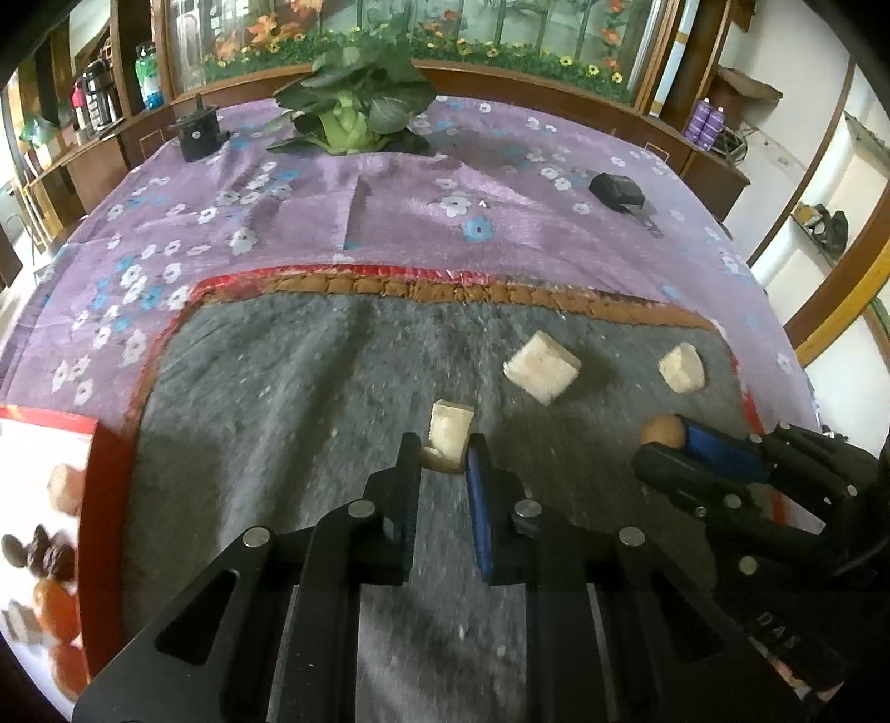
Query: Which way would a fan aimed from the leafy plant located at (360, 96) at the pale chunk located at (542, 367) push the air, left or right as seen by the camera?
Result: right
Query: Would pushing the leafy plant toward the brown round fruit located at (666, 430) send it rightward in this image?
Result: yes
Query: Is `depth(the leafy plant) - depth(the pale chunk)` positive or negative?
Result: positive
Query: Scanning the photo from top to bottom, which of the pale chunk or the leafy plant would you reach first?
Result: the leafy plant
